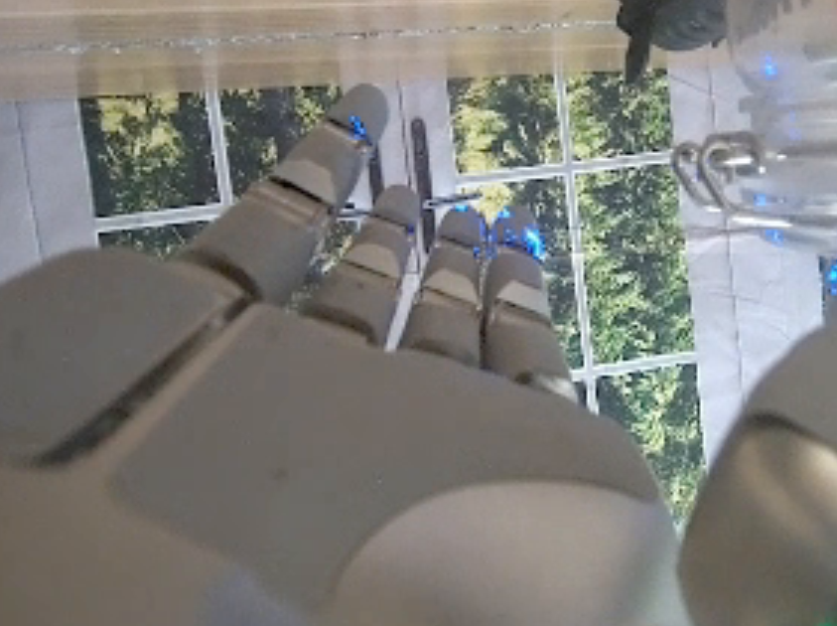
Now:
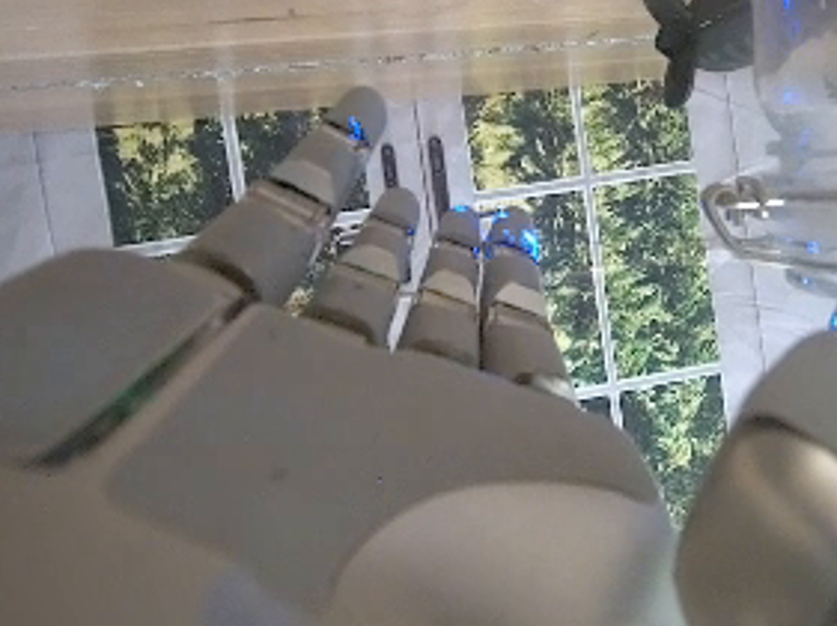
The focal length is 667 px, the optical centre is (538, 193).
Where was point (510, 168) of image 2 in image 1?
[492, 152]
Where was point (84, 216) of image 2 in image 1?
[67, 188]
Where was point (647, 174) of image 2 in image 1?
[629, 162]
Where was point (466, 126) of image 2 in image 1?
[449, 109]
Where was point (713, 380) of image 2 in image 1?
[688, 368]
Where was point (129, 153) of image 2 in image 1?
[112, 125]
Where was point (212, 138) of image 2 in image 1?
[195, 112]
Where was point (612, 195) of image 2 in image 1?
[593, 182]
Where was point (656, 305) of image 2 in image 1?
[635, 292]
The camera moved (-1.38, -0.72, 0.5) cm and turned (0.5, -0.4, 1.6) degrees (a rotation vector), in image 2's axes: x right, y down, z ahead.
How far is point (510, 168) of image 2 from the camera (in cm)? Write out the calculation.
Same point in image 1: (492, 152)
Lens distortion: small
Without the rotation = (492, 152) rotated by (-0.5, 0.4, -1.6) degrees = (496, 159)
Disparity in x = 496 - 510 = -14 px
Pixels from centre = 496 - 538 = -42 px
Depth = (focal length · move right - pixels from centre · move ahead) / disparity = (667 · (-1.38) - (-42) · 0.5) / (-14) = (-920.46 - (-21)) / (-14) = -899.46 / (-14) = 64.2 cm
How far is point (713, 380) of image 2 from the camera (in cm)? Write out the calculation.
Same point in image 1: (688, 368)
Lens distortion: small, but non-square pixels can throw off triangulation
Estimated depth ≈ 68.1 cm
